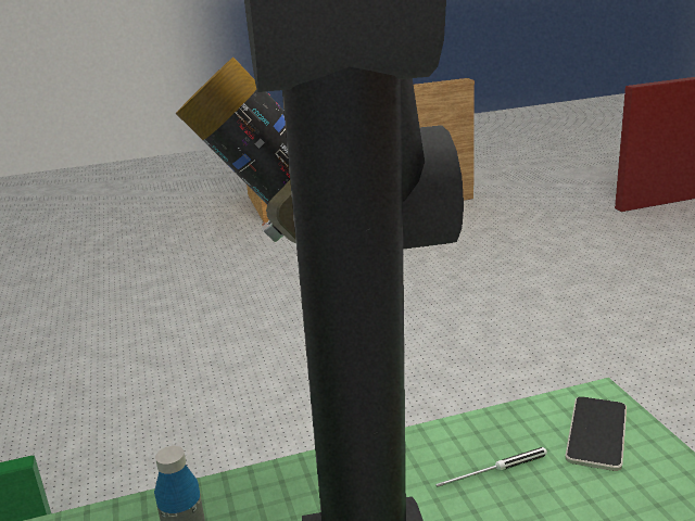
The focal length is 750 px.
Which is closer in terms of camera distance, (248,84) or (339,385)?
(339,385)

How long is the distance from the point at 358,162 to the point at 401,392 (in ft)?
0.685

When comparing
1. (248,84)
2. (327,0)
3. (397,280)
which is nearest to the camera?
(327,0)

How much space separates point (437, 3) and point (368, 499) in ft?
1.300

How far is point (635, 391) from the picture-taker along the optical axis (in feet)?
7.422

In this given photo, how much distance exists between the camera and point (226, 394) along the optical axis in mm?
2395

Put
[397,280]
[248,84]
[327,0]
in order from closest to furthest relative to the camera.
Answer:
[327,0], [397,280], [248,84]

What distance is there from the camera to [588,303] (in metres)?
2.786

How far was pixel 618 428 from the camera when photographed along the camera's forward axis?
100.8 cm

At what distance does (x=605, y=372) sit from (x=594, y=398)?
1.380 m

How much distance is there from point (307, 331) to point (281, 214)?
212 mm

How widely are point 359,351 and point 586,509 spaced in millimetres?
496

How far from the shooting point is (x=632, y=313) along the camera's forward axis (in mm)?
2698

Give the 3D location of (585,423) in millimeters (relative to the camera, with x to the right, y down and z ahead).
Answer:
(325, 223, 1021)

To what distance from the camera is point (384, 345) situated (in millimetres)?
550

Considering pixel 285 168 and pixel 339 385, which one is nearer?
pixel 339 385

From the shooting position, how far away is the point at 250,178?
0.829 meters

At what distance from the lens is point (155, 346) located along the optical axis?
2.702m

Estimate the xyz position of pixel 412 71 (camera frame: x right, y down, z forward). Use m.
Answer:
(0.039, -0.115, 0.455)

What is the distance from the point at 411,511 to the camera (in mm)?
701

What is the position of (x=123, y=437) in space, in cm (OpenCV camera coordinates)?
(-65.8, 52.1, 222.4)

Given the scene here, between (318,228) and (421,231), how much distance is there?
12.6 centimetres
